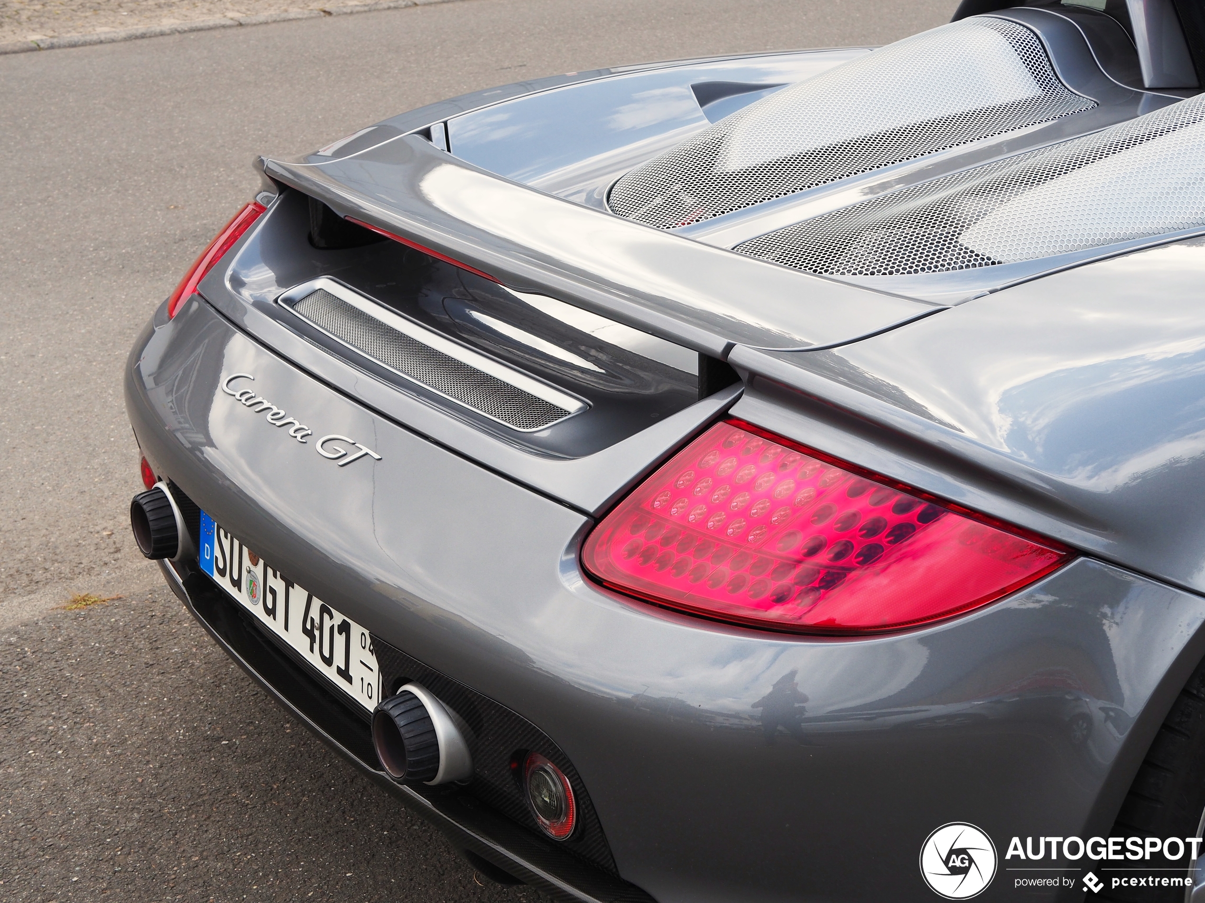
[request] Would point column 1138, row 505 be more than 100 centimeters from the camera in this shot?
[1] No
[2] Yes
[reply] 2
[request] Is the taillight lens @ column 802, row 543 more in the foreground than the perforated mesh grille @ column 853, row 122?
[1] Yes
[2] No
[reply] 1
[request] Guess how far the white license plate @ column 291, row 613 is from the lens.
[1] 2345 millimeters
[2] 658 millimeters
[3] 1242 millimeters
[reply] 1
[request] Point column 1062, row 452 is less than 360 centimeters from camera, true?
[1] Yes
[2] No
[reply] 1
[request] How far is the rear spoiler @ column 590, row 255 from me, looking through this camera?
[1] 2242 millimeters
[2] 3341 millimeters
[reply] 1
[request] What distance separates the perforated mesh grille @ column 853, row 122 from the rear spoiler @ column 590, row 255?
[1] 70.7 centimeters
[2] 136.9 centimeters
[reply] 1
